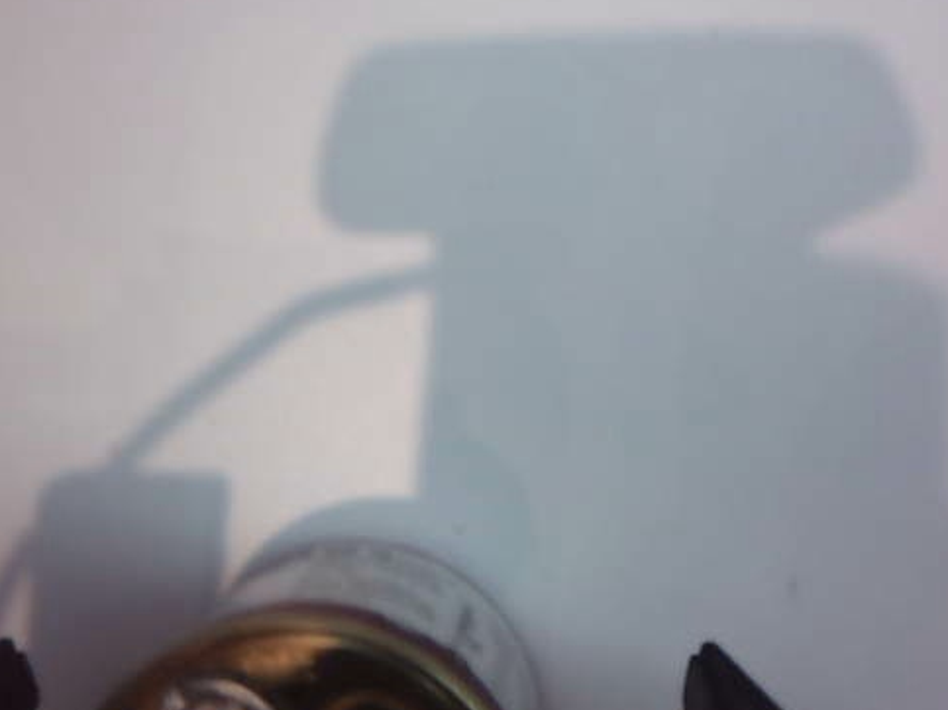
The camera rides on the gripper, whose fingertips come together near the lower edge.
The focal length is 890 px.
Measured at the fingertips, my distance to the can is 0.2 centimeters.
